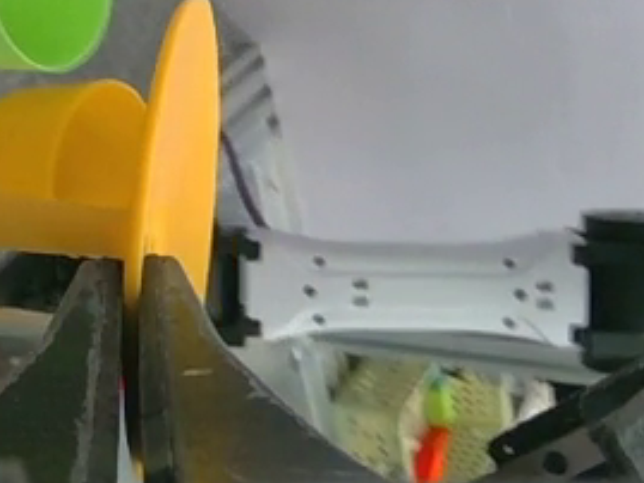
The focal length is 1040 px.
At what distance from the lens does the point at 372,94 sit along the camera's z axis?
2.966 feet

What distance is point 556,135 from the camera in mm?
856

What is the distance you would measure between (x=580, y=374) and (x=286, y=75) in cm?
41.0

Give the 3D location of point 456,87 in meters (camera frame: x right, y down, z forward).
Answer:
(0.106, -0.128, 0.868)

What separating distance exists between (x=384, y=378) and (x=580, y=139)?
38.4 cm

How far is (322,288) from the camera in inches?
24.42

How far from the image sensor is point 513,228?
916 millimetres

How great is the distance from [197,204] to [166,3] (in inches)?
26.01

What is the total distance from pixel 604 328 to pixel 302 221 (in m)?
0.431

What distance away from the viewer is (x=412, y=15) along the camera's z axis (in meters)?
0.849

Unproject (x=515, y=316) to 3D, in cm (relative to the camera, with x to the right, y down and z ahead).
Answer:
(10.7, 4.2, 62.6)

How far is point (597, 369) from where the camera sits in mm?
631

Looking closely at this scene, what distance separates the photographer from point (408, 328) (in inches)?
24.82

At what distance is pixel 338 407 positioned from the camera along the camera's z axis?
111.2 cm

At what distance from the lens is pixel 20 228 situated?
14.2 centimetres

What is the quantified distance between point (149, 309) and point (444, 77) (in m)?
0.772

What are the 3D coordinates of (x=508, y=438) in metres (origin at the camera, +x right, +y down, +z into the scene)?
(0.045, 0.049, 0.277)
